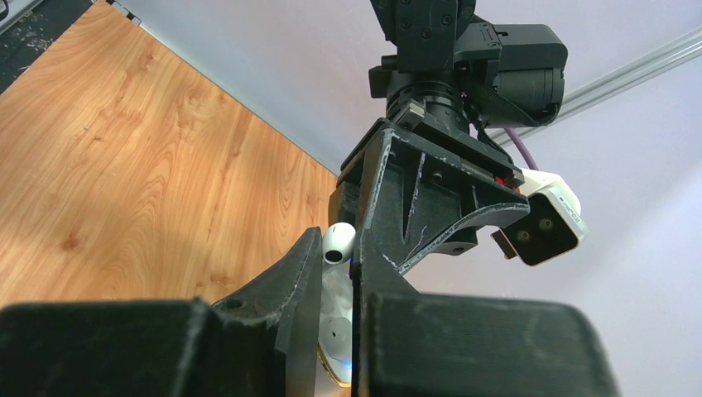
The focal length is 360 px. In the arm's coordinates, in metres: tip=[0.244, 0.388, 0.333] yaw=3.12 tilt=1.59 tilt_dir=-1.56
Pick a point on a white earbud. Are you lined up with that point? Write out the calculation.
White earbud: pixel (337, 241)
Going straight down, the gripper lands at: (51, 374)
Offset right in the picture ≈ -0.009 m, ignoring height (the point only appears right of the landing spot because of the viewpoint)
Offset up in the picture ≈ -0.010 m, ignoring height (the point only appears above the landing spot because of the viewpoint)
Picture right, in the arm's axes = (cos(yaw), sin(yaw)) = (cos(3.12), sin(3.12)) = (-1.000, 0.022)
Picture up, in the arm's axes = (-sin(yaw), cos(yaw)) = (-0.022, -1.000)
Move = offset right · picture right + offset up · picture up = -0.009 · (-1.000, 0.022) + (-0.010) · (-0.022, -1.000) = (0.009, 0.010) m
Target = tip + move = (0.244, 0.388) + (0.009, 0.010) = (0.253, 0.398) m
Distance to move = √(0.009² + 0.010²) = 0.013 m
Lined up (within 0.02 m)? 0.013 < 0.02, so yes
